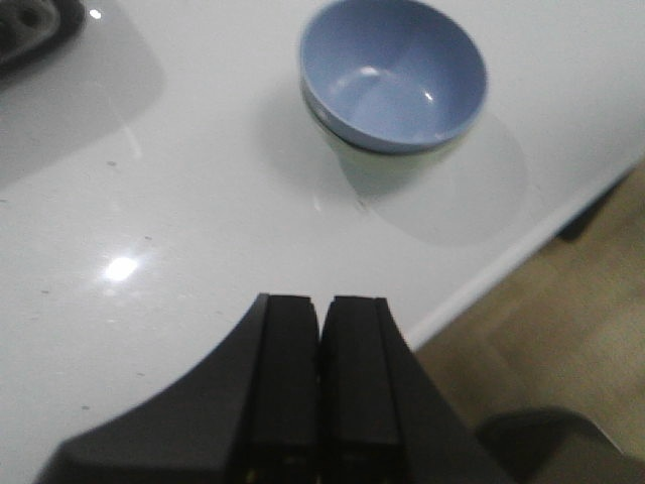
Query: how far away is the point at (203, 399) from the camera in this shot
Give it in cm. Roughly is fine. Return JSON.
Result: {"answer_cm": 7}
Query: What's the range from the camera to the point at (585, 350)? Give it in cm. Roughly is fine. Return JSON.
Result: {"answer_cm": 110}
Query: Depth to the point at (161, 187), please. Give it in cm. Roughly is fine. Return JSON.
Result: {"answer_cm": 39}
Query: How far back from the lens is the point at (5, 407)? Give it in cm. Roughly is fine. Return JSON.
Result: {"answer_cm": 31}
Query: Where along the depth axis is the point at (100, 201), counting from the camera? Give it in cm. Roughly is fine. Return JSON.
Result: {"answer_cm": 38}
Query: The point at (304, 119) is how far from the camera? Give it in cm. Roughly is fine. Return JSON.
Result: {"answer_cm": 42}
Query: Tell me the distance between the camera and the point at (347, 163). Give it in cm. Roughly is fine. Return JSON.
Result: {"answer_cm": 39}
